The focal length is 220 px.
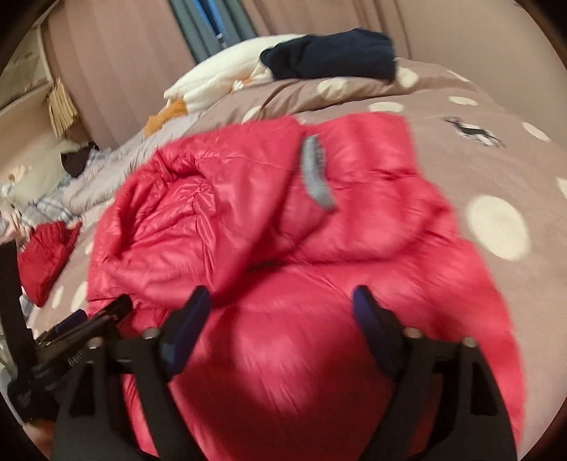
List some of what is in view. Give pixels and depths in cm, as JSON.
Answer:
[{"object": "jacket", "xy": [372, 220], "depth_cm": 12.6}, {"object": "grey strip", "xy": [314, 174], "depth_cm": 14.4}]

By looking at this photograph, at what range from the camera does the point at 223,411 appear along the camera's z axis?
80mm

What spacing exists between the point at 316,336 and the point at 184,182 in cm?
17.3

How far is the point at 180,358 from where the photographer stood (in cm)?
6.5

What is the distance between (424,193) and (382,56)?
41.8cm

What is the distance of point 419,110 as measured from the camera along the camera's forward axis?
0.281m

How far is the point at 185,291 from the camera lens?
119 mm

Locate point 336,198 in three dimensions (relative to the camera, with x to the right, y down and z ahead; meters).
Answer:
(0.036, -0.023, 0.147)

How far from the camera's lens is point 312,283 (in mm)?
115

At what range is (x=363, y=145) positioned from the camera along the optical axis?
0.157m

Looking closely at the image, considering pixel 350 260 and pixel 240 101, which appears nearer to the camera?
pixel 350 260

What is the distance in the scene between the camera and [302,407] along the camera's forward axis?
0.075 meters

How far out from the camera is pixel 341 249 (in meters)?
0.122

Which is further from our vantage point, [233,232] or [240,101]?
[240,101]

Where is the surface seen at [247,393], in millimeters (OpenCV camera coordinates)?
(-19, 81, 86)

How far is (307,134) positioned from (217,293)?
143mm

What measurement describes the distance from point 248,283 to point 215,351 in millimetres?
47

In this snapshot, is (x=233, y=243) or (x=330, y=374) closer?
(x=330, y=374)
